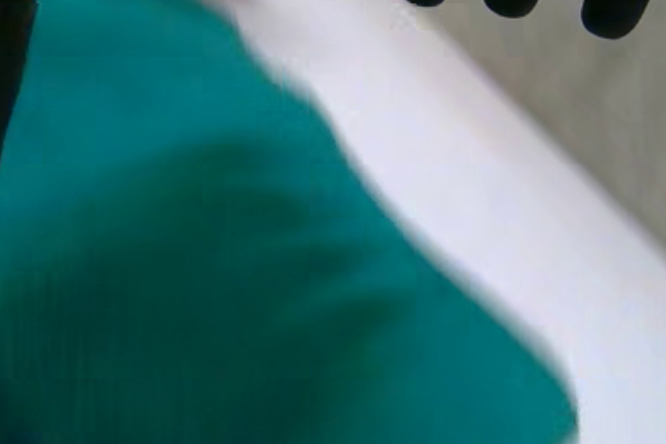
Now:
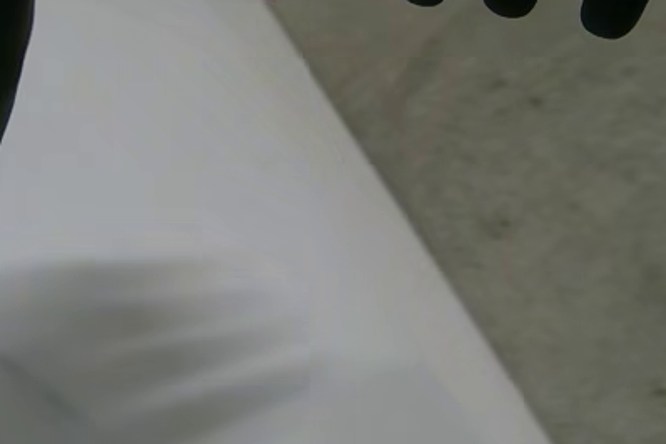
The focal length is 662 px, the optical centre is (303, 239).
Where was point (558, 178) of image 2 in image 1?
out of view
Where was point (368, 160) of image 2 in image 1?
[569, 165]
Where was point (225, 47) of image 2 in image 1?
[424, 92]
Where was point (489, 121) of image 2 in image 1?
out of view
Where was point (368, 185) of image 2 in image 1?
[581, 195]
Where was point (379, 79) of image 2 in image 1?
[566, 80]
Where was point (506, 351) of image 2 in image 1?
out of view
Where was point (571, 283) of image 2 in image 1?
out of view
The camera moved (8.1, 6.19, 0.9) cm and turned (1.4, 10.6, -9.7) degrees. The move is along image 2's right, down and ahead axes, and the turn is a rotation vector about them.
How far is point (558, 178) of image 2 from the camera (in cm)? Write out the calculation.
In image 1: out of view, so can't triangulate
Depth ≈ 61.1 cm
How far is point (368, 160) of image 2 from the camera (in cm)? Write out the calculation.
In image 1: (569, 165)
Lens distortion: small
With the camera's turn undone = (569, 165) rotated by (-1.4, -10.6, 9.7) degrees = (442, 218)
Parallax in x = 442 - 368 = 74 px
Pixels from centre = 442 - 303 = 139 px
Depth = (focal length × move right - pixels from centre × move ahead) / parallax = (662 × 8.1 - 139 × 0.9) / 74 = (5362.2 - 125.1) / 74 = 5237.1 / 74 = 70.8 cm
